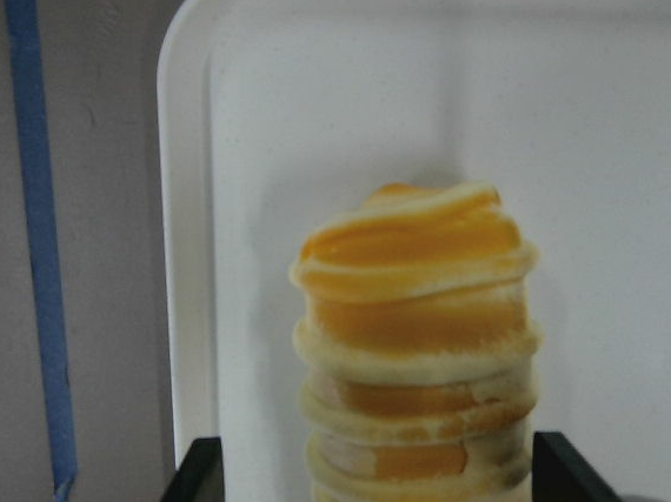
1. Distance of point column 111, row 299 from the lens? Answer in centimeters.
roughly 18.4 centimeters
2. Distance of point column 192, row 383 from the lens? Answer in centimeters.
roughly 18.5 centimeters
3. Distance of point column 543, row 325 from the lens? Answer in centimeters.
roughly 16.9 centimeters
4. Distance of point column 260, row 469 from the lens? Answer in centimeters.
roughly 19.1 centimeters
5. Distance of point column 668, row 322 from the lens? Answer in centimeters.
roughly 16.5 centimeters
